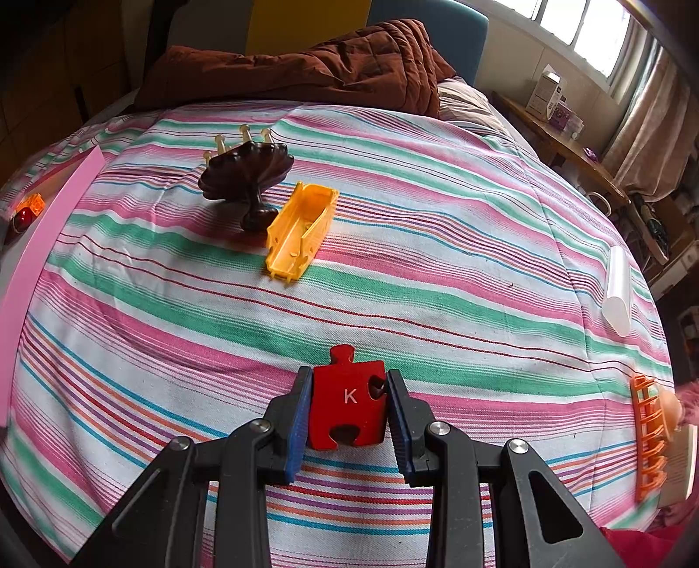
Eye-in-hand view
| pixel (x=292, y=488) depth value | 0.09m |
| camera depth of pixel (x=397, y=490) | 0.10m |
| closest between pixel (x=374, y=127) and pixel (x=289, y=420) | pixel (x=289, y=420) |
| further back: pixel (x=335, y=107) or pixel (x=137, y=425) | pixel (x=335, y=107) |
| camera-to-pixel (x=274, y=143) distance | 0.13m |
